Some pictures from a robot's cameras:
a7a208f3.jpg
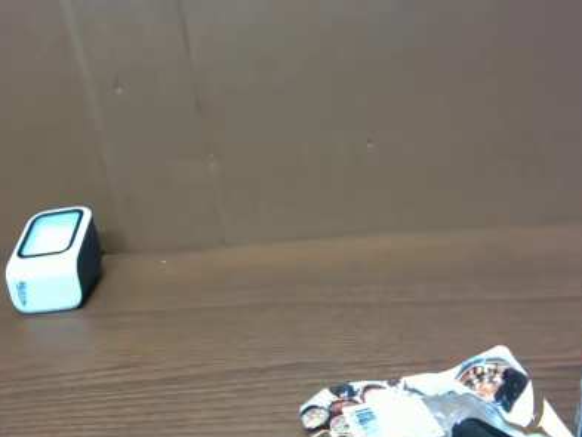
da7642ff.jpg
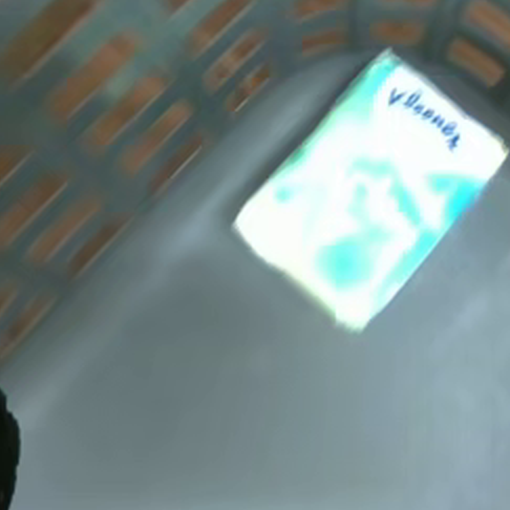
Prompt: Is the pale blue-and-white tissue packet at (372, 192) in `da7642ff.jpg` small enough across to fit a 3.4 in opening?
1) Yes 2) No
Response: 1

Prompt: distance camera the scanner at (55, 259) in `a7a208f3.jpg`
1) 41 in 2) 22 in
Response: 2

